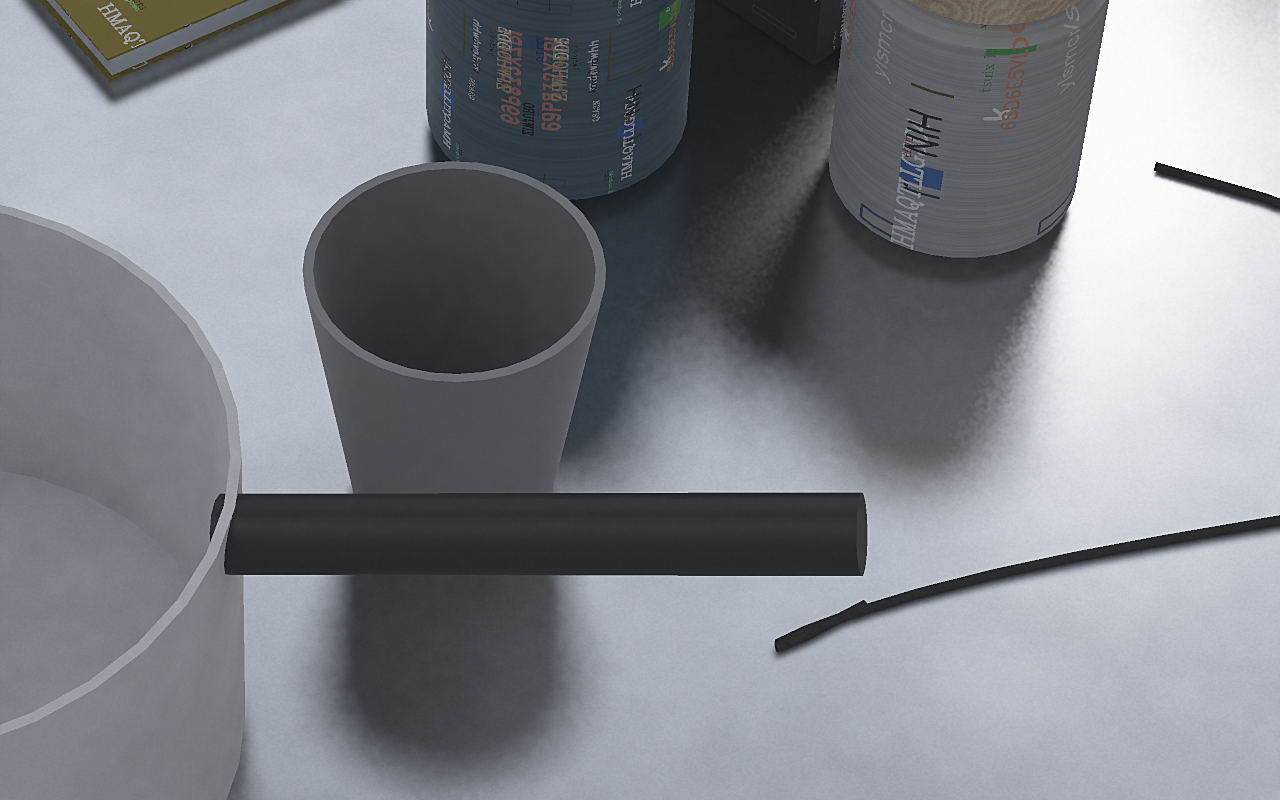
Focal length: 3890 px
Tell me how far into the scene the cup at 453,309 sits, measured from the camera. Answer: 1179 mm
Let me check the distance from the surface at 1069,103 to the cup at 453,309. Answer: 205 mm
Where along the depth axis is the surface at 351,394, counting from the camera? Answer: 1116 mm
Depth reading at the surface at 531,242? Answer: 1154 mm
Distance of the surface at 592,95 from the lens? Answer: 1229 mm
What's the straight distance from the surface at 122,226 over to the surface at 351,394? Answer: 171 mm
